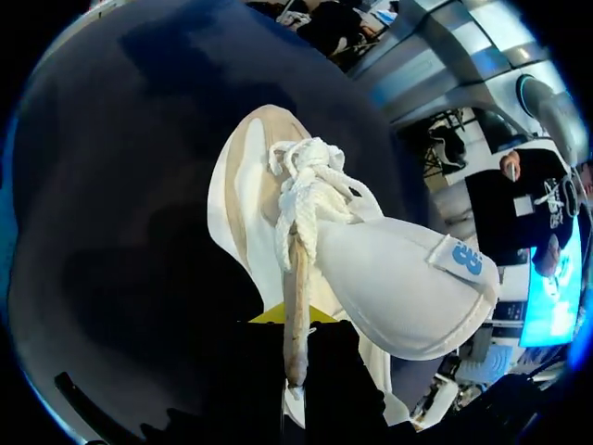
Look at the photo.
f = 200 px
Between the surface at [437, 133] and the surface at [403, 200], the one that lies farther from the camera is the surface at [437, 133].
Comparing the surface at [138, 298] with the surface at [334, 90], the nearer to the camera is the surface at [138, 298].
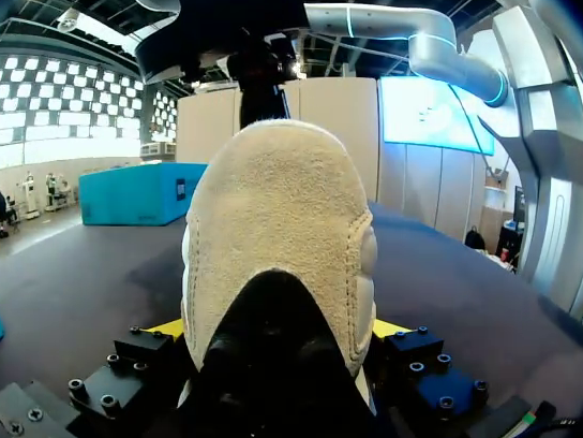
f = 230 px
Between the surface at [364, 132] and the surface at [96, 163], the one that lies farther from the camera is the surface at [96, 163].
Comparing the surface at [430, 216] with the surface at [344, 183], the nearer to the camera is the surface at [344, 183].
